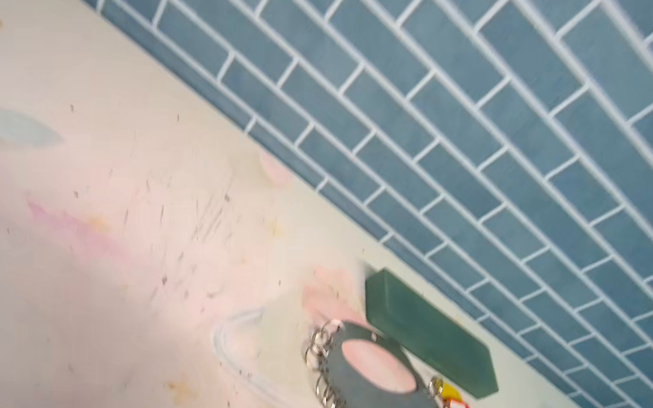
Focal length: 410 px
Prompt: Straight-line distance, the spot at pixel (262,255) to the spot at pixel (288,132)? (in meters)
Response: 0.21 m

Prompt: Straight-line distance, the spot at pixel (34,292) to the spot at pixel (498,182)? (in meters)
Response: 0.53 m

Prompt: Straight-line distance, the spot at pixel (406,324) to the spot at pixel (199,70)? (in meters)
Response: 0.38 m

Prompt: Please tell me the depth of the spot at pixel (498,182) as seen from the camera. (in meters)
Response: 0.58 m

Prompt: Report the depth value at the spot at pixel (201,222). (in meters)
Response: 0.37 m

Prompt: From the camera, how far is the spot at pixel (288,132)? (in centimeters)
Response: 56 cm

